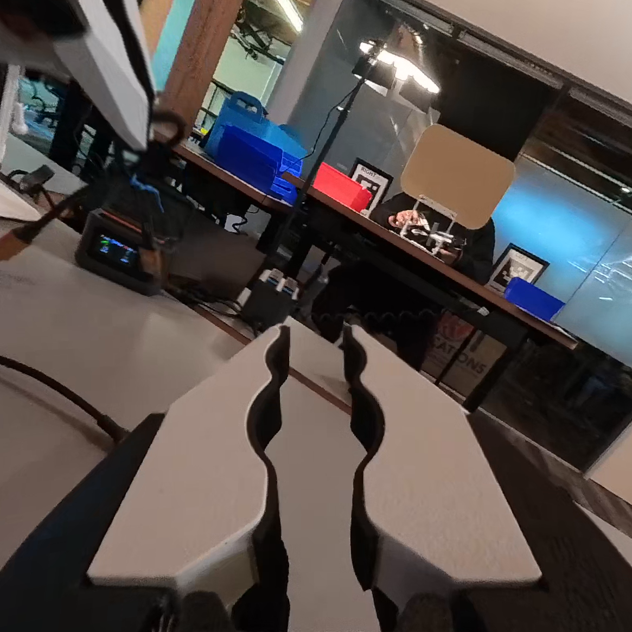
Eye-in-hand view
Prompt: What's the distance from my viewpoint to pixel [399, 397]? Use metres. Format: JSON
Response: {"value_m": 0.098}

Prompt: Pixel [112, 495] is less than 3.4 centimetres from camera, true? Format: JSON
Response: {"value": false}

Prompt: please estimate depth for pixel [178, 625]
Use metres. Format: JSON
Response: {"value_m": 0.058}

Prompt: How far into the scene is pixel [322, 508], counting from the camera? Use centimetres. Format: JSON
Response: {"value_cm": 25.6}

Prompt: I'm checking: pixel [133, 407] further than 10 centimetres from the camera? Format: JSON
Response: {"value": true}

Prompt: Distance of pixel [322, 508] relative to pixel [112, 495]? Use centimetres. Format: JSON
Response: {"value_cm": 20.6}

